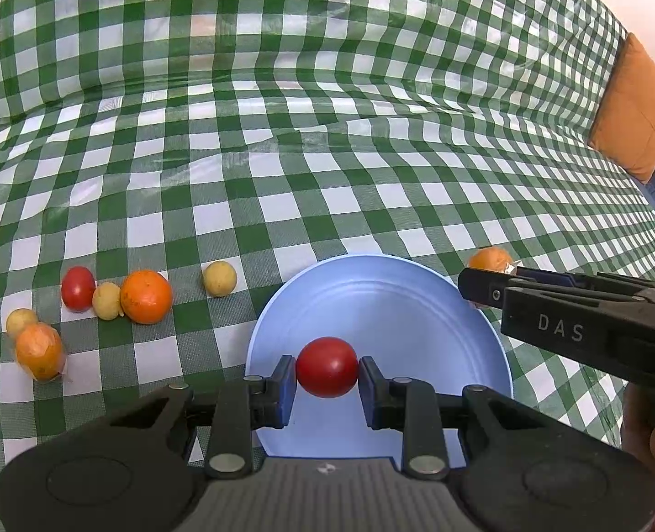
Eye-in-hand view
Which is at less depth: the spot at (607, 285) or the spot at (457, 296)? the spot at (607, 285)
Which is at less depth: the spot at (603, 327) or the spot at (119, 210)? the spot at (603, 327)
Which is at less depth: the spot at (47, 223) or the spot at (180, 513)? the spot at (180, 513)
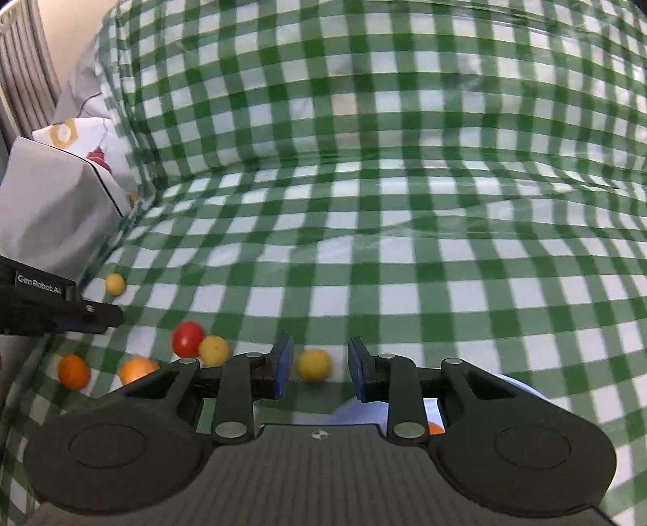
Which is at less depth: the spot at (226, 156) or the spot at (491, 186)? the spot at (491, 186)
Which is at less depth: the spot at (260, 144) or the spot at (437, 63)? the spot at (437, 63)
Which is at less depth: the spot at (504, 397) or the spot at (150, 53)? the spot at (504, 397)
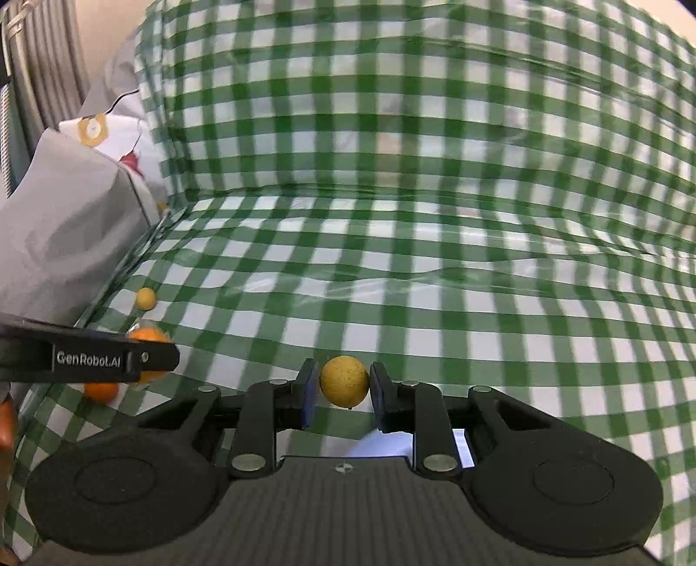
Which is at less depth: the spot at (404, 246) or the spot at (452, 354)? the spot at (452, 354)
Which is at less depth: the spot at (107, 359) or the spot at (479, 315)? the spot at (107, 359)
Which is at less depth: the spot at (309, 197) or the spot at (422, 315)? the spot at (422, 315)
